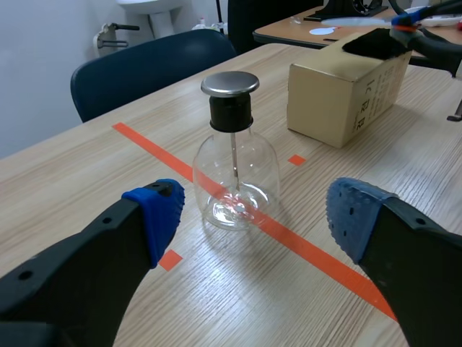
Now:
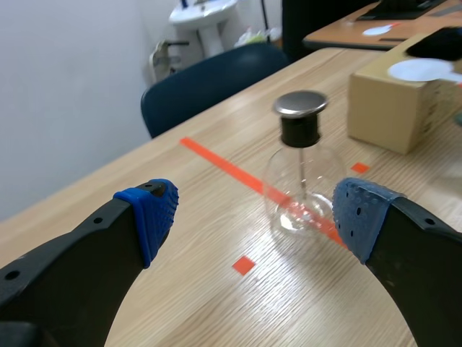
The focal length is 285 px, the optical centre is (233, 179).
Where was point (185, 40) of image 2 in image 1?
[135, 25]
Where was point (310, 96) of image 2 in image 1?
[242, 76]
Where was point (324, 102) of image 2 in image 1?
[256, 82]
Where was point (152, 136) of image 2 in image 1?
[83, 120]
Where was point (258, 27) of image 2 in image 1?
[211, 19]
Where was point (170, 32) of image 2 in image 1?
[119, 15]
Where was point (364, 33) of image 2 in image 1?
[310, 32]
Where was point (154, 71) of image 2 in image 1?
[98, 54]
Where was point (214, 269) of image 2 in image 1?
hidden
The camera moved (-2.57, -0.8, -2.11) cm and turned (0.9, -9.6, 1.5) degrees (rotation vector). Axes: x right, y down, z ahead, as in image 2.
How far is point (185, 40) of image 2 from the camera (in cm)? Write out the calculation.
Same point in image 1: (135, 25)
Lens distortion: small
Corrected for the turn = (135, 25) rotated by (-0.9, 9.6, -1.5) degrees = (183, 39)
Disparity in x = 183 − 185 = -2 px, too small to triangulate
Estimated depth ≈ 255.6 cm
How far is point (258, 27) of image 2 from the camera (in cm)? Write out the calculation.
Same point in image 1: (211, 19)
Lens distortion: small
Corrected for the turn = (211, 19) rotated by (-0.9, 9.6, -1.5) degrees = (255, 25)
Disparity in x = 255 − 258 = -3 px, too small to triangulate
Estimated depth ≈ 251.1 cm
